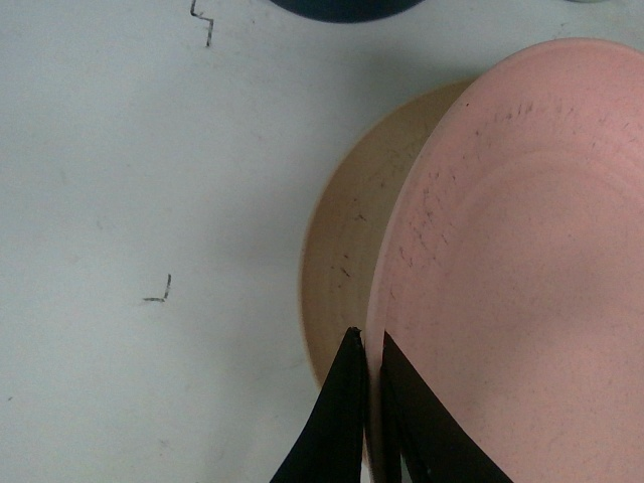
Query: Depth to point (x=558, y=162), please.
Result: Around 6.1 inches
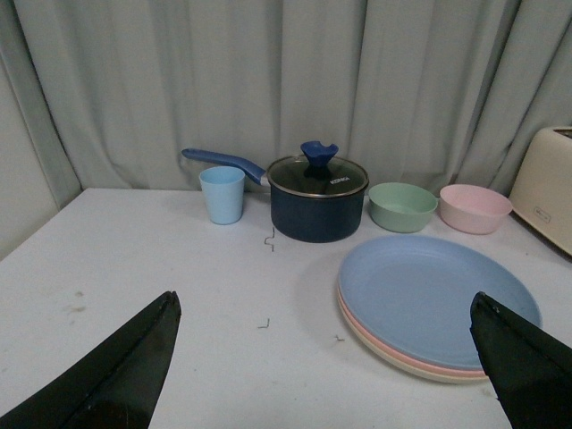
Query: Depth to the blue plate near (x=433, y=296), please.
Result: Around 18.1 inches
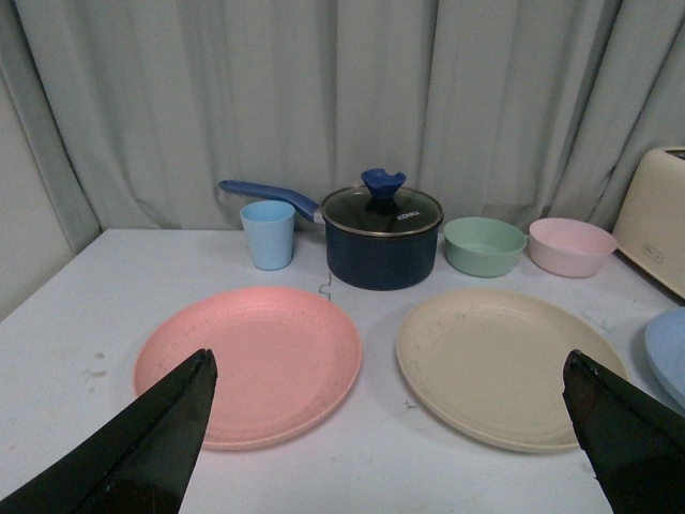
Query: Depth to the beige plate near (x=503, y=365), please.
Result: Around 17.7 inches
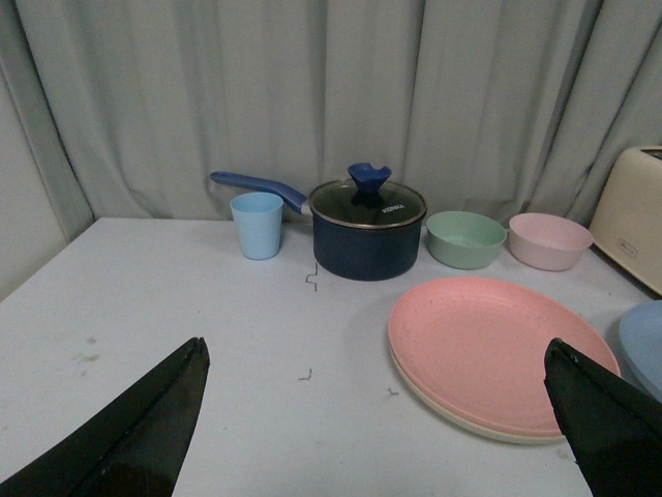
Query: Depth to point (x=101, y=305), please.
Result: Around 20.7 inches
